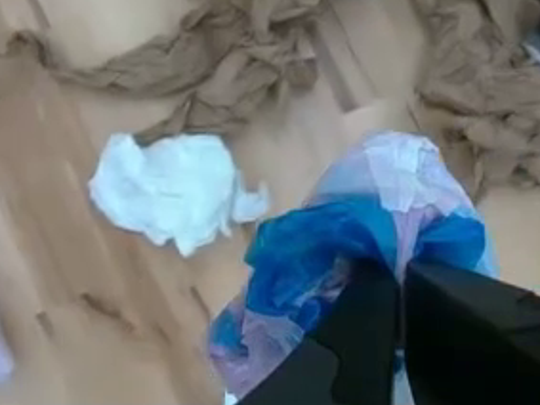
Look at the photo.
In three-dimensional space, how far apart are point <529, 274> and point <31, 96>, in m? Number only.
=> 0.273
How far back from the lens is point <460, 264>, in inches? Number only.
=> 4.1
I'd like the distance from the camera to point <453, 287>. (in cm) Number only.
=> 8.2
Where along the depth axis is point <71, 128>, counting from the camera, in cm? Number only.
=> 31.3
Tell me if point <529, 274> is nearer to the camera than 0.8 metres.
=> Yes
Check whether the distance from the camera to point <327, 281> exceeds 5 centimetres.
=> Yes
